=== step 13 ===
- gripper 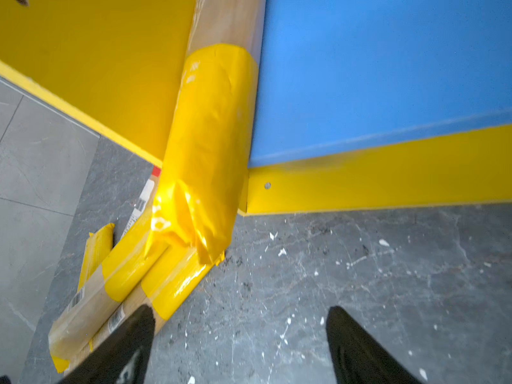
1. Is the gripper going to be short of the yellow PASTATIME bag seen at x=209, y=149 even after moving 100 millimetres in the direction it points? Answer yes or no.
No
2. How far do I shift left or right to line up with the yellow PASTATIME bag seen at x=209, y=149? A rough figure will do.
The left/right gap between the gripper fingers and the yellow PASTATIME bag seen at x=209, y=149 measures 19 millimetres left.
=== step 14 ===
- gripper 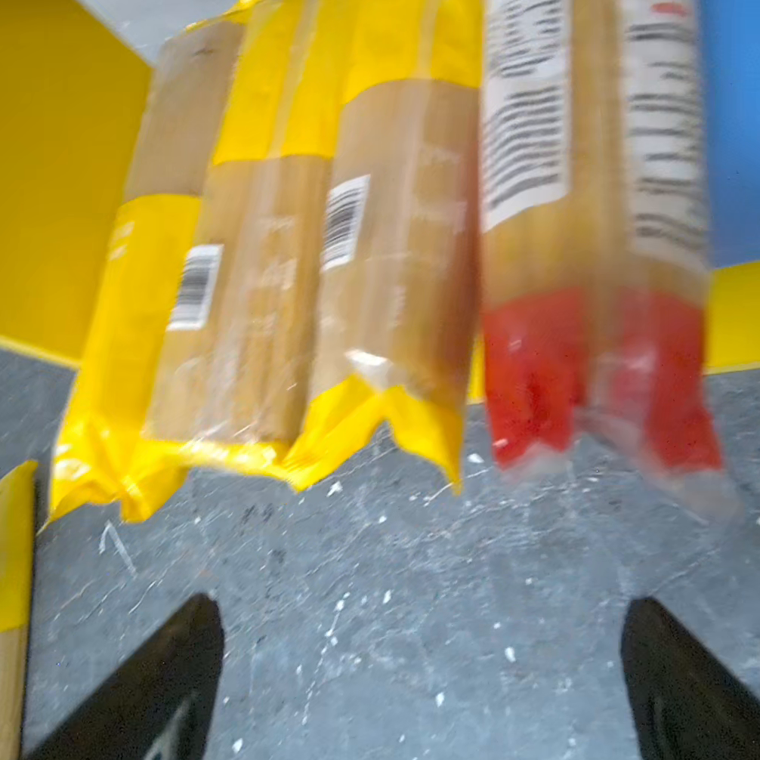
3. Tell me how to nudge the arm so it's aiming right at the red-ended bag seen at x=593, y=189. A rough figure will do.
To point right at the red-ended bag seen at x=593, y=189, I need to shift 54 millimetres right and 53 millimetres up.
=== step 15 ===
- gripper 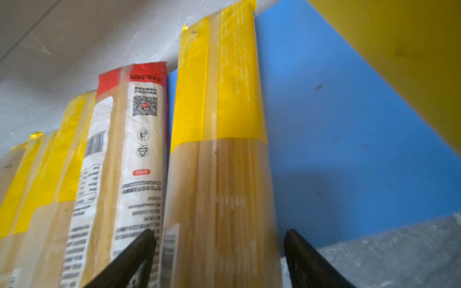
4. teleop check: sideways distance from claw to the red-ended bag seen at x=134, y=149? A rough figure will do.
To line the gripper up with the red-ended bag seen at x=134, y=149, it needs to move 73 millimetres left.
